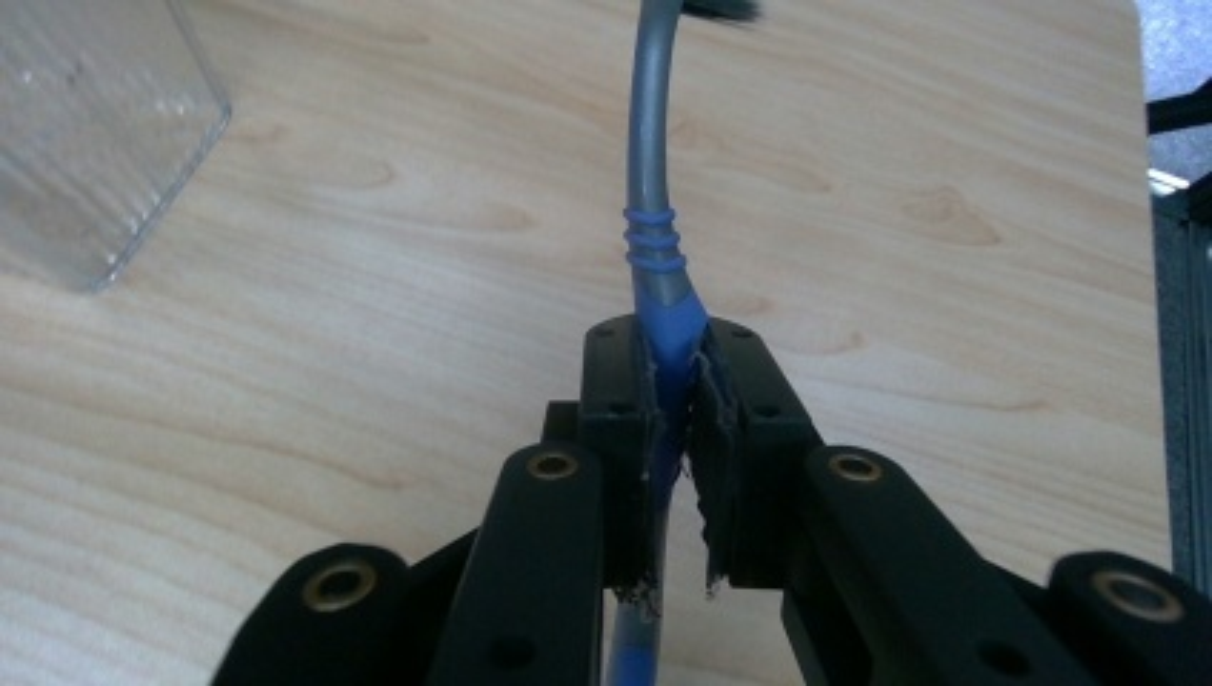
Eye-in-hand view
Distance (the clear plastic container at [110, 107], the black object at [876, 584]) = 21 cm
